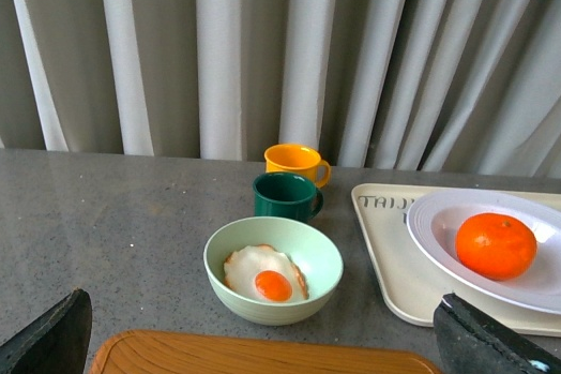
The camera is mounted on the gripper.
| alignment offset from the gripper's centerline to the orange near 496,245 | Right: 10.4 inches / down: 6.6 inches. |
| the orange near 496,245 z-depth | 16.6 inches. |
